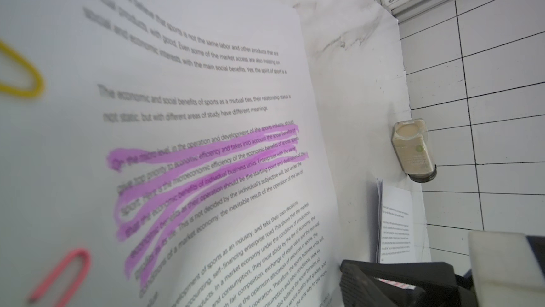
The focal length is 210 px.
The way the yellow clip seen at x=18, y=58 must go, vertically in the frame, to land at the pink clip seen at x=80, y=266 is down.
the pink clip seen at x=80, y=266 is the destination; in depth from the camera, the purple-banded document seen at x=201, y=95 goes closer
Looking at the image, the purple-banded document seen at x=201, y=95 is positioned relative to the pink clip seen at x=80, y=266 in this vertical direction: up.
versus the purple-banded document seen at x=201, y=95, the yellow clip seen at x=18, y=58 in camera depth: closer
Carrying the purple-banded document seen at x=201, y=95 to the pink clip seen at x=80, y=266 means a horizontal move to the left in the frame.
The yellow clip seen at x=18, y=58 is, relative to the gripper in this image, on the left.
